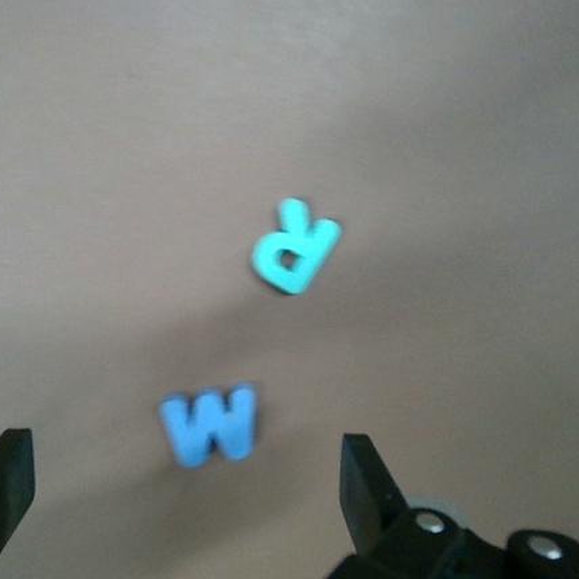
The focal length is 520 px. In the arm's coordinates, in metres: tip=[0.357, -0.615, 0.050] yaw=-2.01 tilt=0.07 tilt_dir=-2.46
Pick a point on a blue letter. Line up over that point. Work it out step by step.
Blue letter: at (206, 423)
Where the gripper would land: (187, 390)
Offset right in the picture ~ 0.007 m
Offset up in the picture ~ -0.012 m
Picture right, in the arm's axes = (cos(yaw), sin(yaw)) = (cos(-2.01), sin(-2.01)) = (-0.425, -0.905)
Picture up, in the arm's axes = (-sin(yaw), cos(yaw)) = (0.905, -0.425)
Move = offset right * picture right + offset up * picture up = 0.007 * (-0.425, -0.905) + (-0.012) * (0.905, -0.425) = (-0.014, -0.001) m
New position = tip + move = (0.357, -0.615) + (-0.014, -0.001) = (0.343, -0.616) m
Length of the move = sqrt((-0.014)**2 + (-0.001)**2) = 0.014 m
Lined up to begin with (within 0.02 m)? 0.014 < 0.02, so yes
